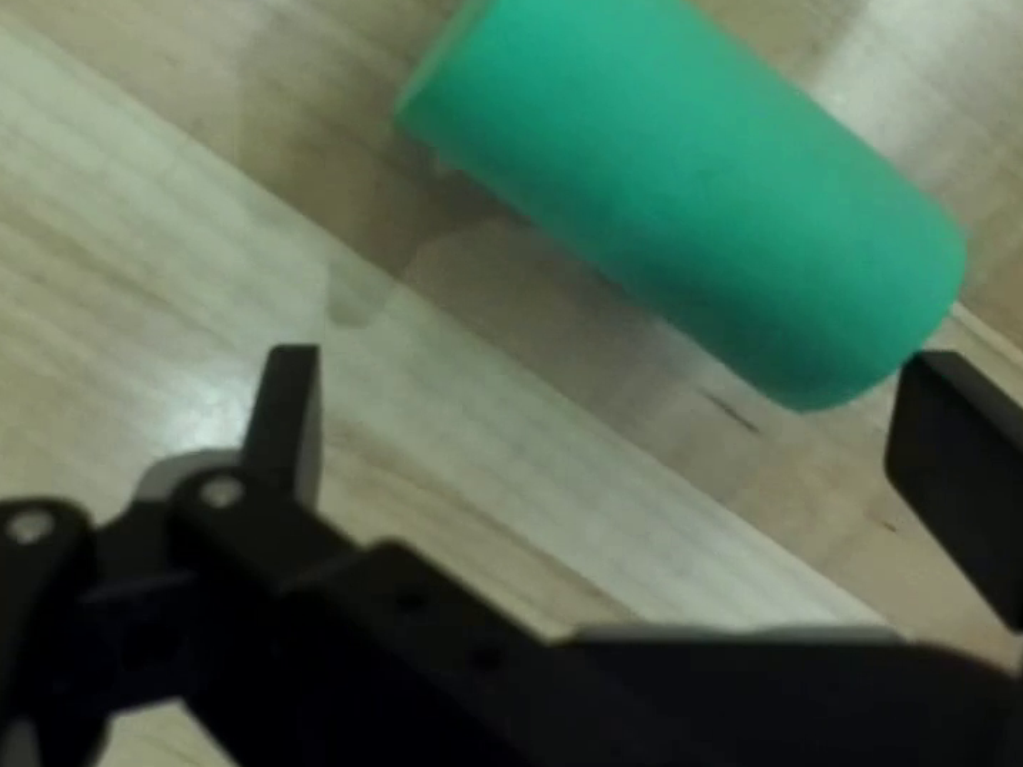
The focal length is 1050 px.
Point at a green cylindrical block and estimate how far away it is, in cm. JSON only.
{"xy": [591, 99], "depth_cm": 13.3}
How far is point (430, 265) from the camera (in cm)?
17.8
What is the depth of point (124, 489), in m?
0.193
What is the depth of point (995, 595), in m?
0.133
